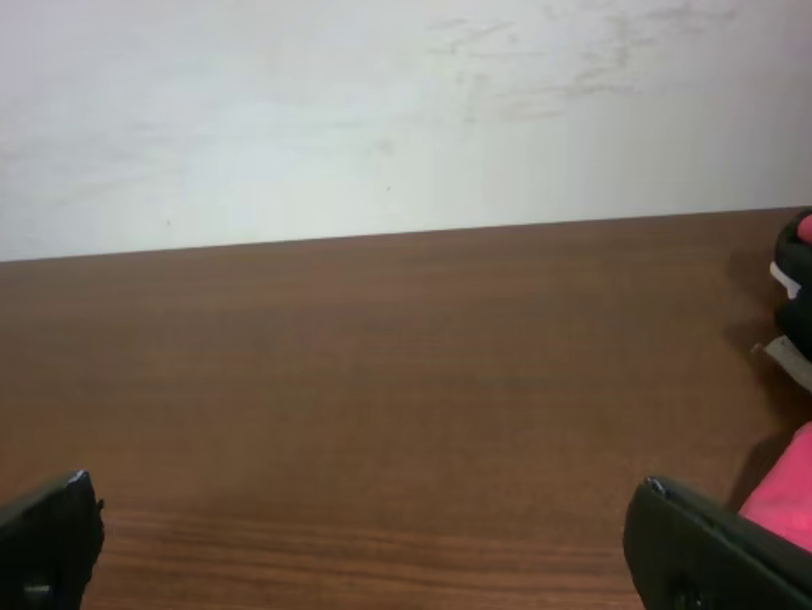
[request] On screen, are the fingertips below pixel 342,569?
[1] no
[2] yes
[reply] 1
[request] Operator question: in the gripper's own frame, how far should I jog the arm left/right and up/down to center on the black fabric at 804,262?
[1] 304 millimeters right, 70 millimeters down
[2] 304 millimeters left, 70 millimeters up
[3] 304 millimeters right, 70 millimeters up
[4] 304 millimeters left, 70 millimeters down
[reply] 1
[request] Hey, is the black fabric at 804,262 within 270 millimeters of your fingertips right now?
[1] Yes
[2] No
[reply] 2
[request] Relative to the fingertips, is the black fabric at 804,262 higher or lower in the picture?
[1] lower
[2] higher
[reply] 2
